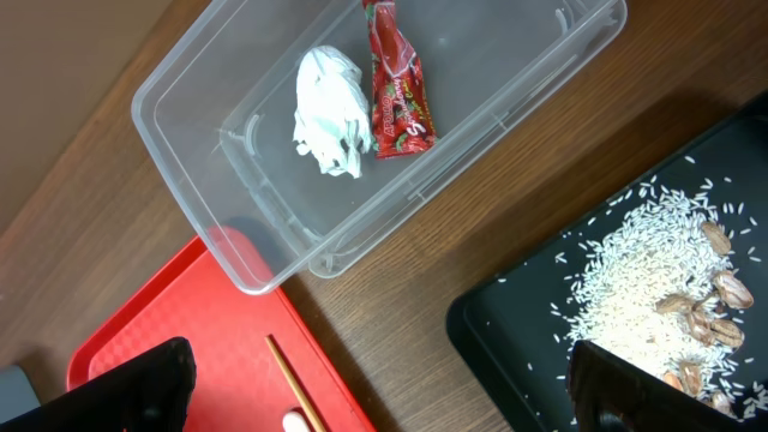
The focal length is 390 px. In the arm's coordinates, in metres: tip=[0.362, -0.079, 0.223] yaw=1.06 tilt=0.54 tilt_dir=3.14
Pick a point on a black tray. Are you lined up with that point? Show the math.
Black tray: at (502, 323)
Spot straight below the gripper: (461, 266)
Error right in the image ≈ 0.031 m
Error up in the image ≈ -0.043 m
Image right, in the arm's axes = (cos(yaw), sin(yaw)) = (cos(1.06), sin(1.06)) = (0.489, 0.872)
Image up, in the arm's axes = (-sin(yaw), cos(yaw)) = (-0.872, 0.489)
Move = error right × image right + error up × image up = 0.031 × (0.489, 0.872) + (-0.043) × (-0.872, 0.489) = (0.053, 0.006) m
Target = tip + move = (0.362, -0.079) + (0.053, 0.006) = (0.415, -0.073) m
Distance to move = √(0.053² + 0.006²) = 0.053 m
Lined up (within 0.02 m)? 0.053 ≥ 0.02, so no
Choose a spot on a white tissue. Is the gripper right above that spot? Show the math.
White tissue: at (331, 107)
Spot straight below the gripper: (461, 266)
Error right in the image ≈ -0.101 m
Error up in the image ≈ 0.130 m
Image right, in the arm's axes = (cos(yaw), sin(yaw)) = (cos(1.06), sin(1.06)) = (0.489, 0.872)
Image up, in the arm's axes = (-sin(yaw), cos(yaw)) = (-0.872, 0.489)
Move = error right × image right + error up × image up = -0.101 × (0.489, 0.872) + 0.130 × (-0.872, 0.489) = (-0.163, -0.025) m
Target = tip + move = (0.362, -0.079) + (-0.163, -0.025) = (0.199, -0.104) m
Distance to move = √((-0.163)² + (-0.025)²) = 0.165 m
Lined up (within 0.02 m)? 0.165 ≥ 0.02, so no
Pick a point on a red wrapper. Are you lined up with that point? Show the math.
Red wrapper: at (403, 127)
Spot straight below the gripper: (461, 266)
Error right in the image ≈ -0.043 m
Error up in the image ≈ 0.111 m
Image right, in the arm's axes = (cos(yaw), sin(yaw)) = (cos(1.06), sin(1.06)) = (0.489, 0.872)
Image up, in the arm's axes = (-sin(yaw), cos(yaw)) = (-0.872, 0.489)
Move = error right × image right + error up × image up = -0.043 × (0.489, 0.872) + 0.111 × (-0.872, 0.489) = (-0.118, 0.017) m
Target = tip + move = (0.362, -0.079) + (-0.118, 0.017) = (0.244, -0.062) m
Distance to move = √((-0.118)² + 0.017²) = 0.119 m
Lined up (within 0.02 m)? 0.119 ≥ 0.02, so no
